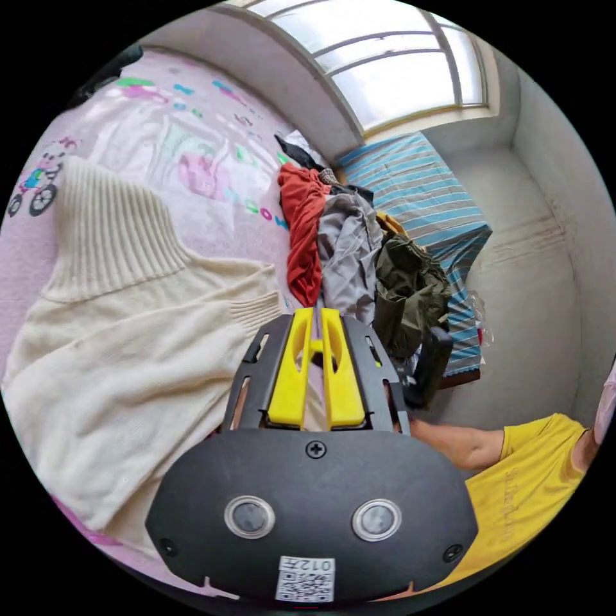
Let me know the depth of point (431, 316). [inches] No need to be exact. It's 35 inches away.
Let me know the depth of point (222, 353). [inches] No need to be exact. It's 10 inches away.
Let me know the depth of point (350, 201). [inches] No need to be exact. It's 24 inches away.
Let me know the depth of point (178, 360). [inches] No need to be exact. It's 8 inches away.
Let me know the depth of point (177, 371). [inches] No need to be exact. It's 7 inches away.
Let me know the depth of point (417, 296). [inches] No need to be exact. It's 30 inches away.
